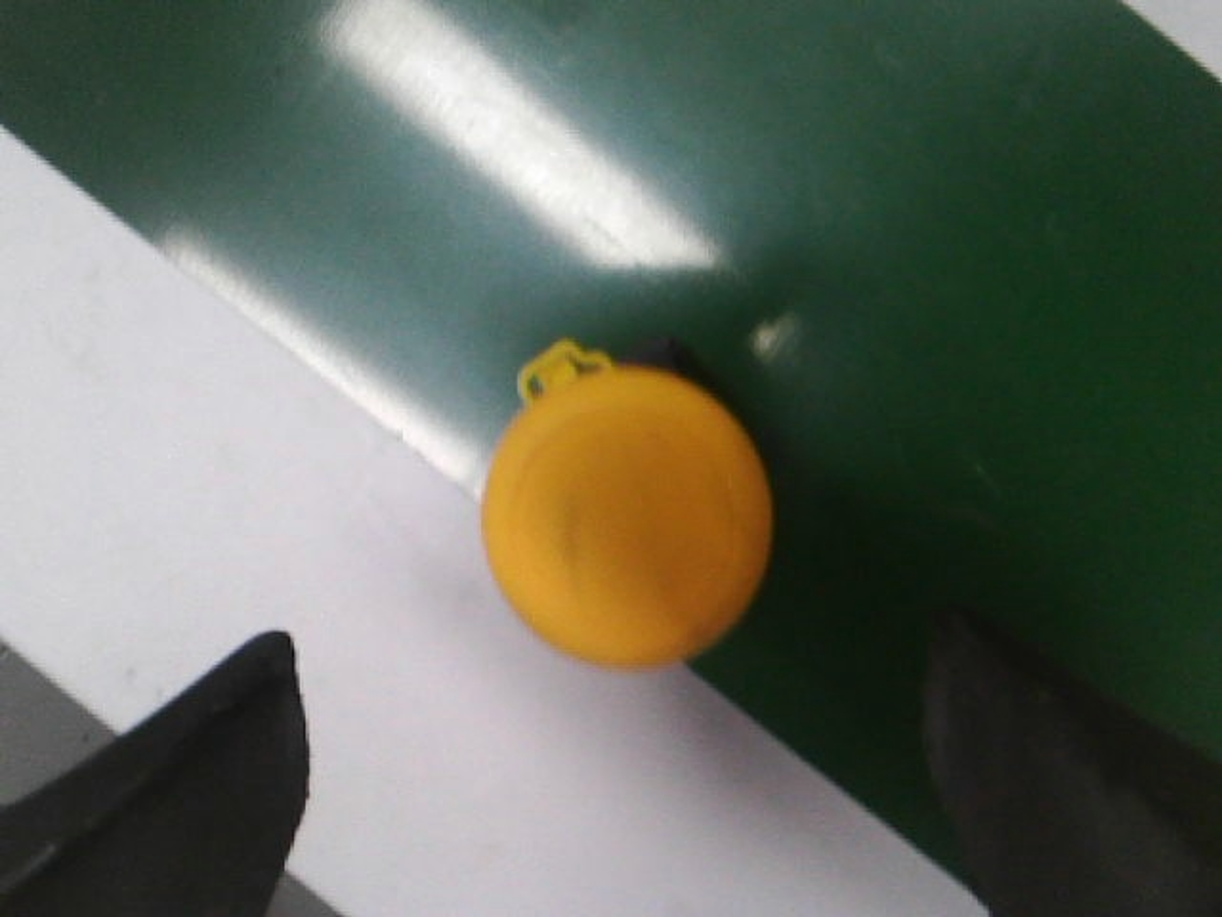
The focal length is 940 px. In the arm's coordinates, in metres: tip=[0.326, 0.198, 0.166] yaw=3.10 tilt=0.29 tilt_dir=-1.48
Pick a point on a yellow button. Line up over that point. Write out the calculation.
Yellow button: at (625, 497)
Where the gripper would land: (629, 694)
Error right in the picture: about 0.000 m
Error up in the picture: about 0.025 m
Picture right, in the arm's axes = (cos(yaw), sin(yaw)) = (cos(3.10), sin(3.10)) = (-0.999, 0.042)
Picture up, in the arm's axes = (-sin(yaw), cos(yaw)) = (-0.042, -0.999)
Move = error right * picture right + error up * picture up = 0.000 * (-0.999, 0.042) + 0.025 * (-0.042, -0.999) = (-0.001, -0.025) m
Target = tip + move = (0.326, 0.198) + (-0.001, -0.025) = (0.325, 0.173) m
Length of the move = sqrt((-0.001)^2 + (-0.025)^2) = 0.025 m
Lined up before the move (within 0.02 m)? 0.025 >= 0.02, so no
